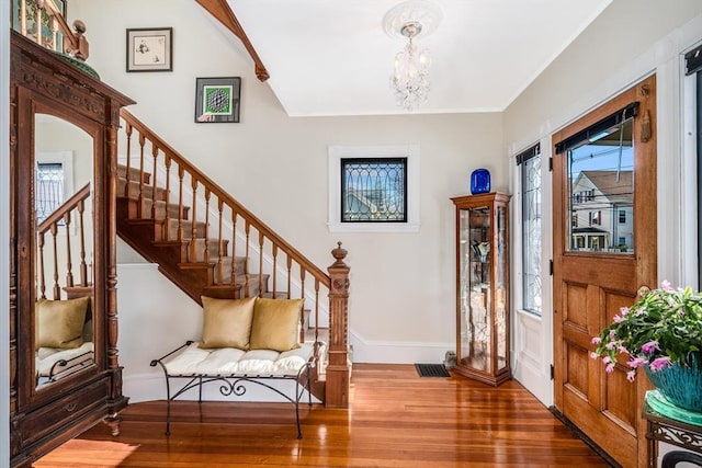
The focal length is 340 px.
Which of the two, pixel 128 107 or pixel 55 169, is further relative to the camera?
pixel 128 107

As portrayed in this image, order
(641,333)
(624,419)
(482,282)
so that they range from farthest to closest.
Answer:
(482,282) → (624,419) → (641,333)

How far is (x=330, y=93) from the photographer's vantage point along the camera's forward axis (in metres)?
3.11

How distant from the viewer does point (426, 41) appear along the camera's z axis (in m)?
2.29

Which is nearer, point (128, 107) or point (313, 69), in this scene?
point (313, 69)

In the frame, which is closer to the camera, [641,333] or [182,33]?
[641,333]

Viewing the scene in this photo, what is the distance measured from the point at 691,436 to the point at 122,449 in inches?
111

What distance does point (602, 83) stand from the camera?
77.9 inches

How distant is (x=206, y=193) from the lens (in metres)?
2.88

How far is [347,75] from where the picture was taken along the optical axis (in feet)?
9.07

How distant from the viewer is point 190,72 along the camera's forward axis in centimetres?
368

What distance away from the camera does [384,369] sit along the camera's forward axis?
3326 mm

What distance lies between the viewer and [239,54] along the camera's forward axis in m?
3.64

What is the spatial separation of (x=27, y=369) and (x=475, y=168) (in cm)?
356

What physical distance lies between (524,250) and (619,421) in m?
1.51

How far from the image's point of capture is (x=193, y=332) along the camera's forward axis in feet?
8.99

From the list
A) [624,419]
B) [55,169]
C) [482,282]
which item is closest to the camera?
[55,169]

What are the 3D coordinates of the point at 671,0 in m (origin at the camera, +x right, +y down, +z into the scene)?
(1.47, -1.07, 1.55)

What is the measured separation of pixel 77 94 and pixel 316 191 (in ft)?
7.35

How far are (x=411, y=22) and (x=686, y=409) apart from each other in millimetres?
2222

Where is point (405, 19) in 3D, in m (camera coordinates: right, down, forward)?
(0.33, -1.29, 2.03)

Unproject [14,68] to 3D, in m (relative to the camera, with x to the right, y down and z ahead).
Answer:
(-1.23, -0.61, 1.24)

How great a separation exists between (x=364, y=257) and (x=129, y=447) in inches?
93.5
